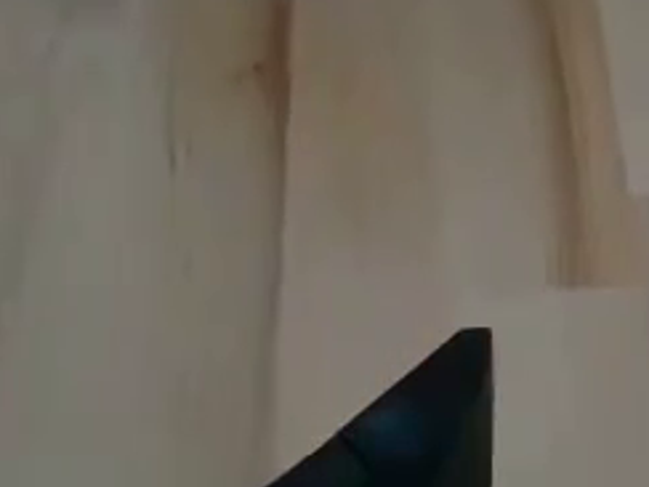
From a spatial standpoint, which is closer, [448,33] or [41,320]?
[41,320]

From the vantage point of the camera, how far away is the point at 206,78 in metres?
0.262

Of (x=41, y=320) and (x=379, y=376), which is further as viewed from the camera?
(x=41, y=320)

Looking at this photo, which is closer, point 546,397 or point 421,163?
point 546,397

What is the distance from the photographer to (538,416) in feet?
0.664

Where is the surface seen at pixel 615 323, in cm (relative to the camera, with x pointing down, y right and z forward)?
(2.0, 7.3, 20.9)

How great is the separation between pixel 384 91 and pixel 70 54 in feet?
0.307

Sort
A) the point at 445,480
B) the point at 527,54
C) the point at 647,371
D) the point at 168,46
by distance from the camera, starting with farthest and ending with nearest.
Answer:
the point at 168,46
the point at 527,54
the point at 647,371
the point at 445,480

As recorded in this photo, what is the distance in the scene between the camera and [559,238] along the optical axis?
222 mm

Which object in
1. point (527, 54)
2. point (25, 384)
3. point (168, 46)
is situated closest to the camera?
point (25, 384)

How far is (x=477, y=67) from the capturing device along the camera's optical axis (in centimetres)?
24.9

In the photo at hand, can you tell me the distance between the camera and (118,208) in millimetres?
247

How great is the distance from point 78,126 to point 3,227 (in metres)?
0.034

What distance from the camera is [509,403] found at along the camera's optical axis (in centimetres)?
20.5

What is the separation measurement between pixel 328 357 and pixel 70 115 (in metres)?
0.106

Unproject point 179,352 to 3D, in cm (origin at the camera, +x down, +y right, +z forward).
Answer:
(2.7, -3.4, 22.6)

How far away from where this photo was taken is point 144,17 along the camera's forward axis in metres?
0.276

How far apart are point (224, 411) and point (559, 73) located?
13.0 centimetres

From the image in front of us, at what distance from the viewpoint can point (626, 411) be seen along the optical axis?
7.84 inches

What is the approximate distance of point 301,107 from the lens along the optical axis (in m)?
0.252

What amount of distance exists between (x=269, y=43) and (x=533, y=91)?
7.9 cm

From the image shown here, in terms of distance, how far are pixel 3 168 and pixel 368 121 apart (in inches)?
3.91

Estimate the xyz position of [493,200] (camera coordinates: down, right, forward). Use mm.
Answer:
(-11, 46, 230)
